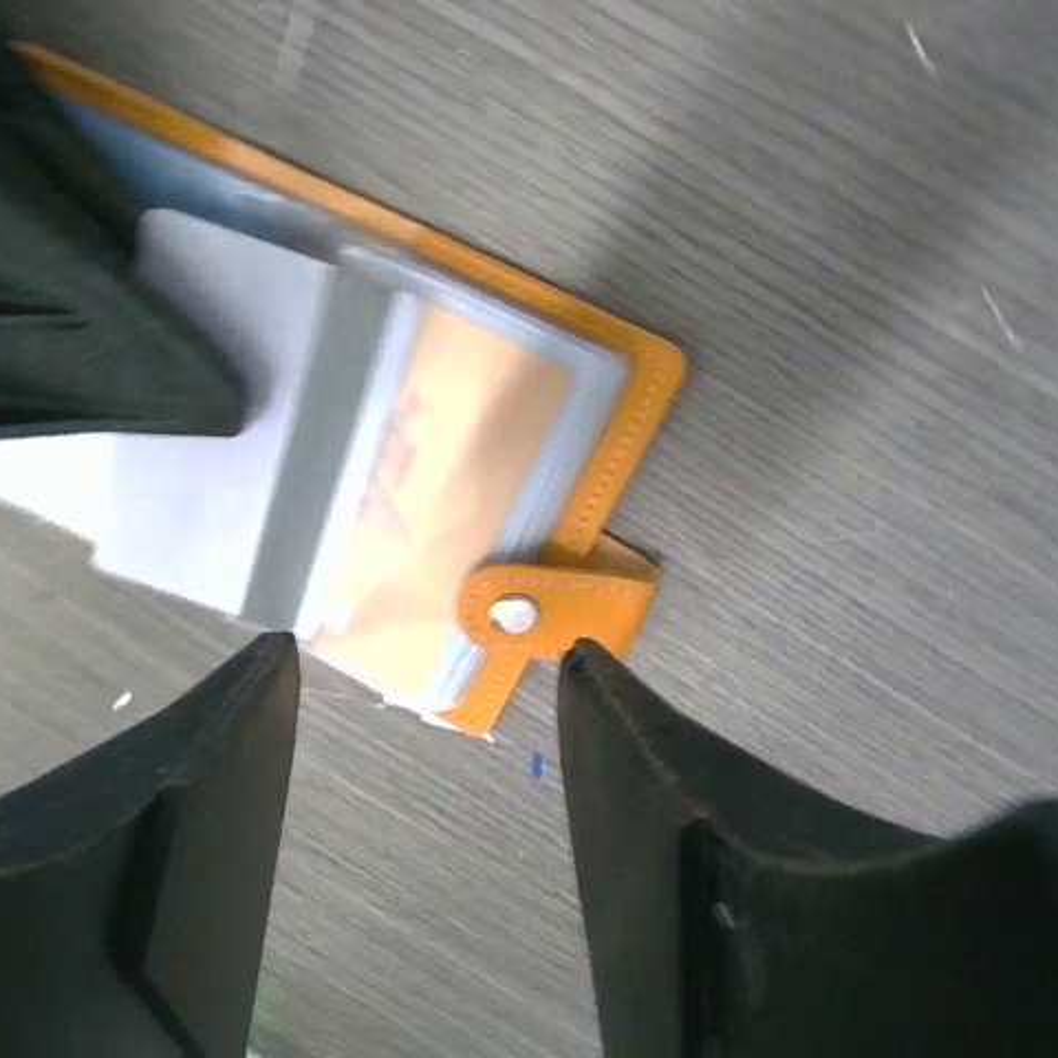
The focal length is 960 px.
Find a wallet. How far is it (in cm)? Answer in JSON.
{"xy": [378, 527], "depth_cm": 20.7}
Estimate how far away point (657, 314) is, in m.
0.183
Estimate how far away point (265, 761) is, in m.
0.122
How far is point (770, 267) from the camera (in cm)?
17.4
